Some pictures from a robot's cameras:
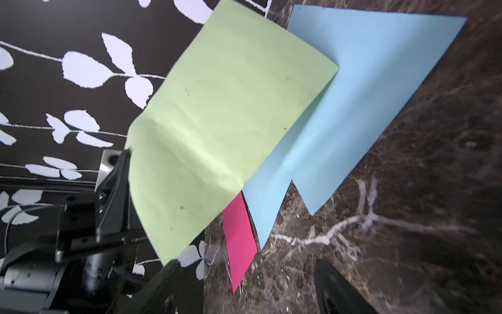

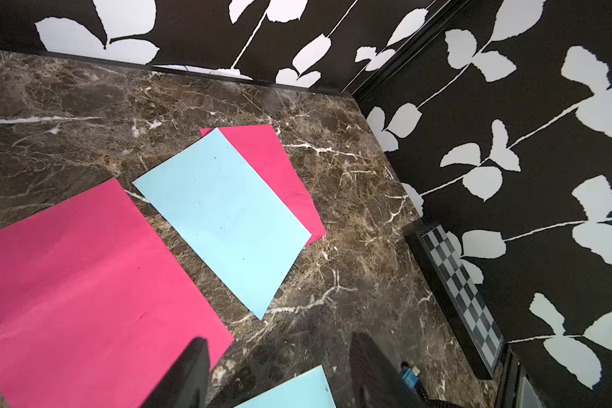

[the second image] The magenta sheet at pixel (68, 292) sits 22 centimeters from the gripper's fingertips.
